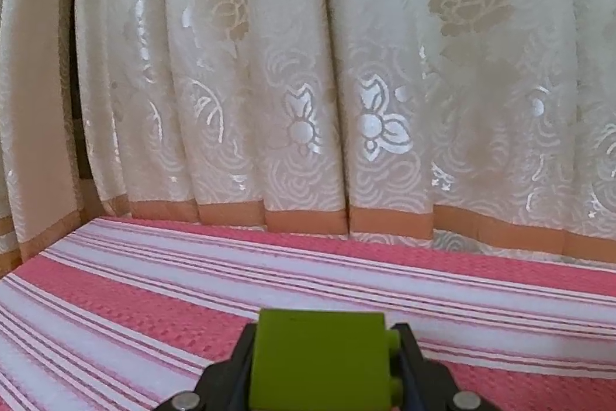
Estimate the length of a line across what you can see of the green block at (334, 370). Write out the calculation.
Actual span ≈ 3.7 cm
Edge pixels: (252, 368), (390, 373)
Span in pixels = √((390 − 252)² + (373 − 368)²) = 138 px
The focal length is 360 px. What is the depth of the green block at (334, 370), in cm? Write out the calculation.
Depth = focal length × actual span ÷ span in pixels = 360 × 3.7 ÷ 138 = 9.7 cm
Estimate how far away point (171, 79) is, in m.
0.356
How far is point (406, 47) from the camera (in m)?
0.276
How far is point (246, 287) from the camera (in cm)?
31.4
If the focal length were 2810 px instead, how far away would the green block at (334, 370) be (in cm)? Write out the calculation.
Depth = focal length × actual span ÷ span in pixels = 2810 × 3.7 ÷ 138 = 75.3 cm
